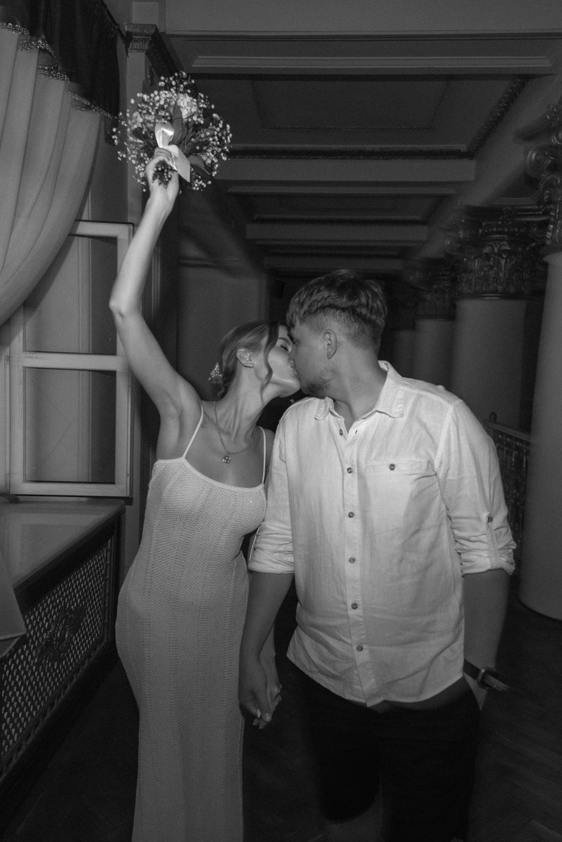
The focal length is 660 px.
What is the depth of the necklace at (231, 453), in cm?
160.0
